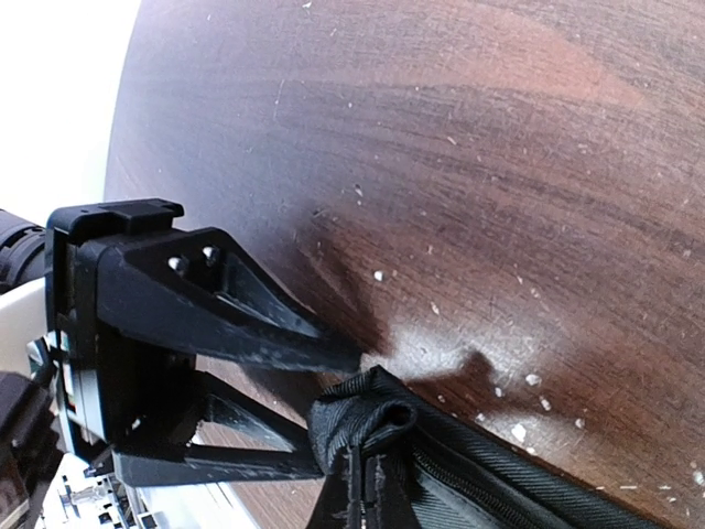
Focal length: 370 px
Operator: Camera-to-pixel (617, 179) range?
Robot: About 6.5 centimeters.
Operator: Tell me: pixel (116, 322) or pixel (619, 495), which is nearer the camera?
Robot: Pixel (619, 495).
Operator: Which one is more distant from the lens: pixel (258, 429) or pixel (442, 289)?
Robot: Pixel (258, 429).
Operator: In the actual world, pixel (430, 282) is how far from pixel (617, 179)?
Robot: About 5.6 centimeters.
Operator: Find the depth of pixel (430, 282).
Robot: About 10.2 centimeters.
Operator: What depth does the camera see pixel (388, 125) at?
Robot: About 10.8 centimeters.
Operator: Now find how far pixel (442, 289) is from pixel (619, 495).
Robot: About 7.4 centimeters.
